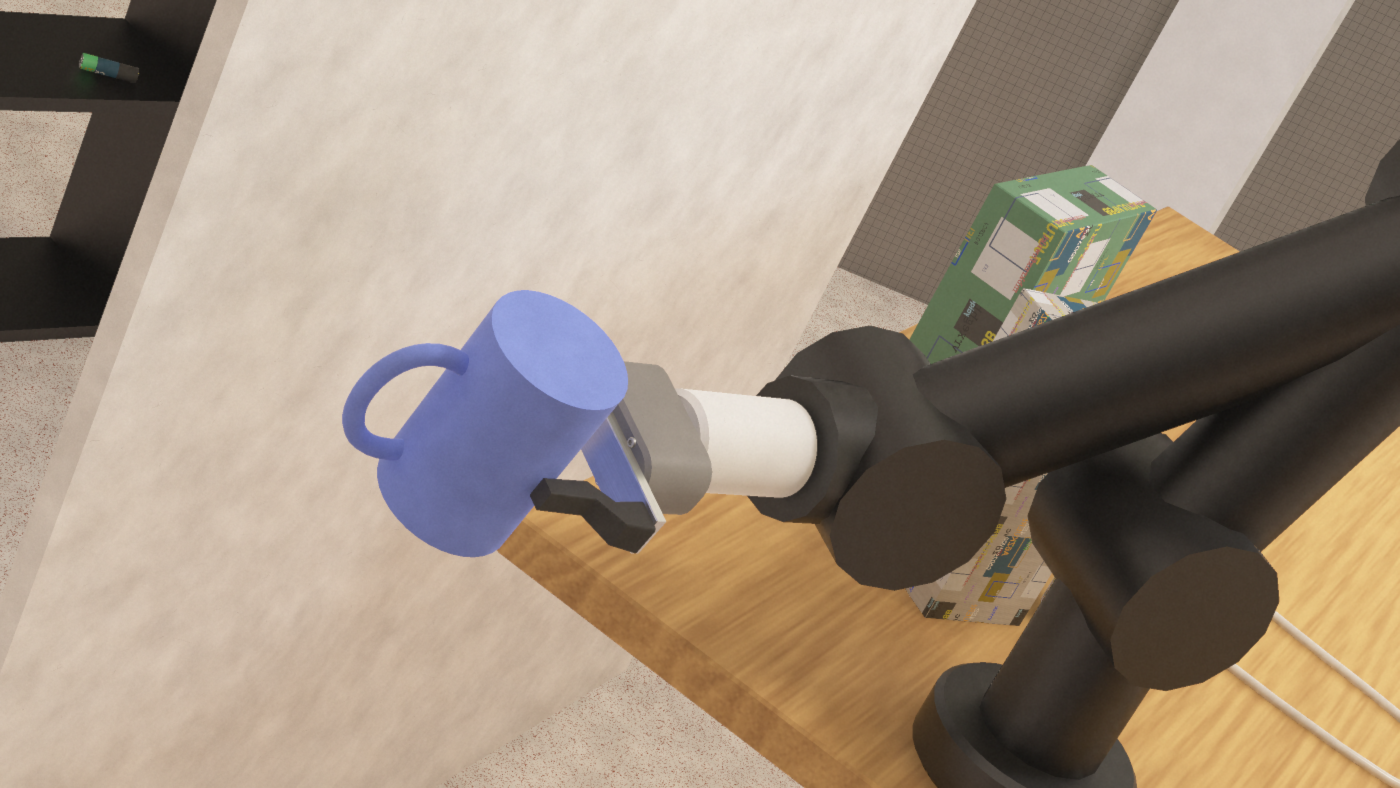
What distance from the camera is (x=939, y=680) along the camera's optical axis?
4.295ft

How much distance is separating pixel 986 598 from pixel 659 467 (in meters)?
0.42

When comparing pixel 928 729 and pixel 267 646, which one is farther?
pixel 267 646

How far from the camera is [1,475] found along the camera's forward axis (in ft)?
8.46

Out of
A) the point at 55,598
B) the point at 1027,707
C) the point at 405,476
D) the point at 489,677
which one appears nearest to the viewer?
the point at 405,476

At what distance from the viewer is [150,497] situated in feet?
5.18

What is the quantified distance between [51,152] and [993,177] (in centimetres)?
158.2

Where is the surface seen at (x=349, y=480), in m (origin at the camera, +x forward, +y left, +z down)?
(1.825, 0.271, 0.067)

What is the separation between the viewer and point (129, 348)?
4.748ft

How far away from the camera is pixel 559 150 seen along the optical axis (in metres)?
1.78

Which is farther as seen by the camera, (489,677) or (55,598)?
(489,677)

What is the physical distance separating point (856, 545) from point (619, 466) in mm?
163

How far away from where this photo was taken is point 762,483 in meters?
1.15

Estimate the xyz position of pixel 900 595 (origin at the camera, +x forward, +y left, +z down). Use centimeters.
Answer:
(143.9, -12.2, 12.3)

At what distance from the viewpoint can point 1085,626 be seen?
4.048 ft

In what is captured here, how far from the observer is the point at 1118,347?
1.18 m

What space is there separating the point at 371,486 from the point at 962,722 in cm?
72.1
